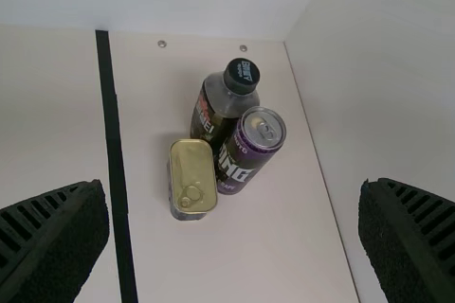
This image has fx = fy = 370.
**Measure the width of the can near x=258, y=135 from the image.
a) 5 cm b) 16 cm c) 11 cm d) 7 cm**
a

